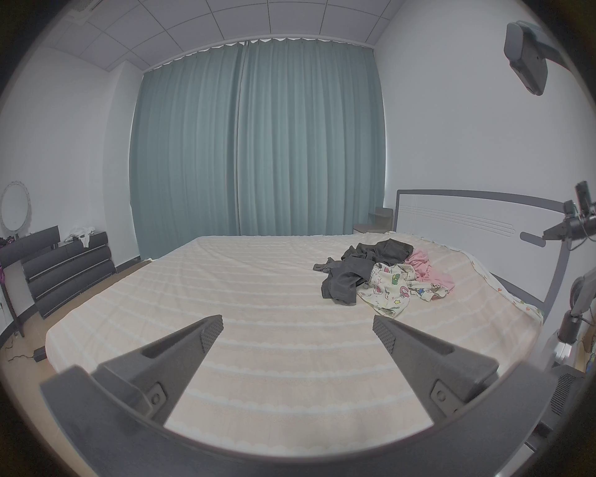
the surface at (429, 234) depth: 103 centimetres.
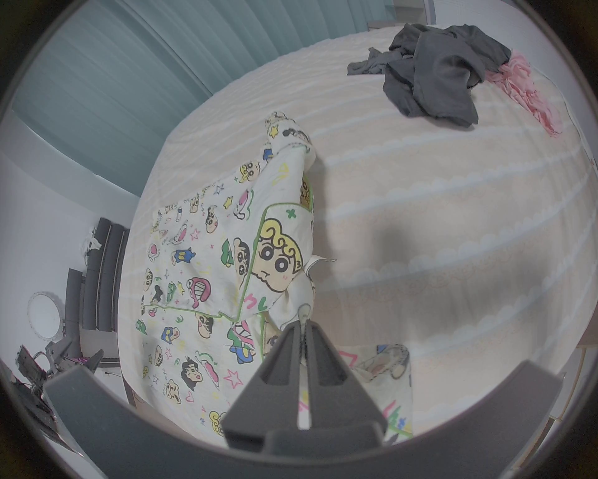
the surface at (315, 199) depth: 19 centimetres.
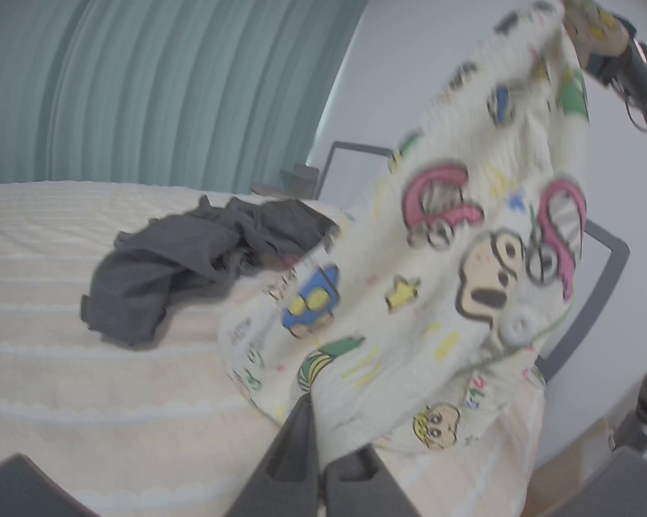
the surface at (236, 249) depth: 40 centimetres.
